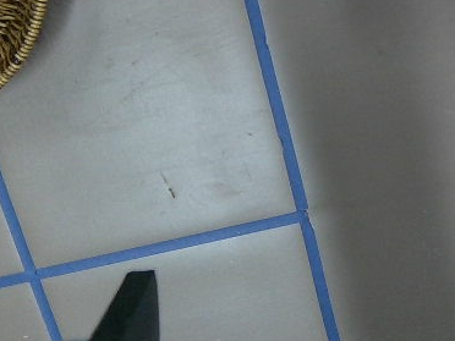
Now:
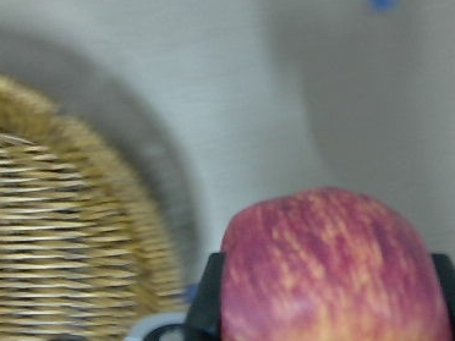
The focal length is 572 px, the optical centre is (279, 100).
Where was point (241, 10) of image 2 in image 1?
out of view
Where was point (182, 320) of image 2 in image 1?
on the gripper
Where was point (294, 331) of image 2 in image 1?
out of view
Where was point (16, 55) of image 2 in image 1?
out of view
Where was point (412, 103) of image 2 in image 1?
out of view
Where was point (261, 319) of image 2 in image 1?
out of view
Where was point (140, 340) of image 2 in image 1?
on the gripper
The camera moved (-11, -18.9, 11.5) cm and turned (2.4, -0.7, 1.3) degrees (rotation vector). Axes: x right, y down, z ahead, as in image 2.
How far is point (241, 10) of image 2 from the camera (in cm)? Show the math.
Same point in image 1: out of view, so can't triangulate
Depth by eye ≈ 28.2 cm
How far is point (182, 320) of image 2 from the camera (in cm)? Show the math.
Same point in image 1: it moves with the camera, so can't triangulate
Depth by eye ≈ 11.6 cm
